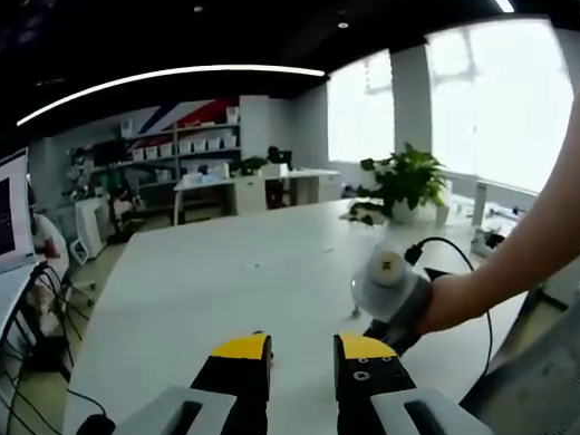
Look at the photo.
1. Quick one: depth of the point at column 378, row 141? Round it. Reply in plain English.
Depth: 3.4m.
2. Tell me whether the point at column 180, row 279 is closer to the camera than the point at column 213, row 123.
Yes
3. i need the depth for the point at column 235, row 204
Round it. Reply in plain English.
I'd estimate 3.2m.
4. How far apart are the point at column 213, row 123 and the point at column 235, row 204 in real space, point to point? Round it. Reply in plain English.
I get 3.1m.
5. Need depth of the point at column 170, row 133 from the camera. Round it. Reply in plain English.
Estimated at 4.9m.
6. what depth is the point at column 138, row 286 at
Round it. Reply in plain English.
It's 0.5m away.
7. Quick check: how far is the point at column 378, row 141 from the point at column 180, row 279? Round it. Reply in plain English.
~3.5m
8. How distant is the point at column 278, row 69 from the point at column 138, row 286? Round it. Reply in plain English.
~4.5m
